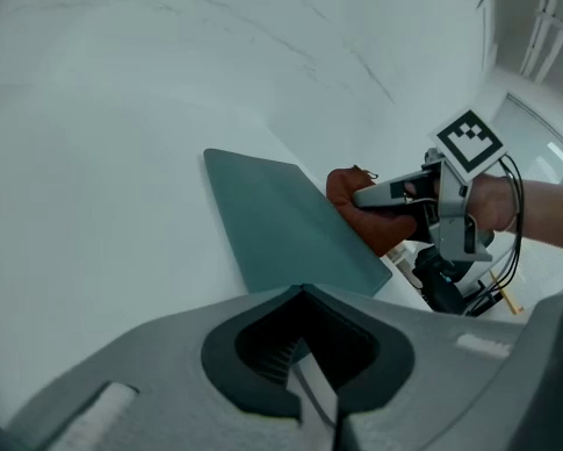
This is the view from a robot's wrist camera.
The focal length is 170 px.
[request] What's the distance from my viewpoint to point (301,220)?
[reply] About 184 millimetres
[request] What's the depth to point (358,231)?
[reply] About 214 millimetres
[request] Compute the norm of the vector from point (301,220) to point (269,152).
[reply] About 177 millimetres
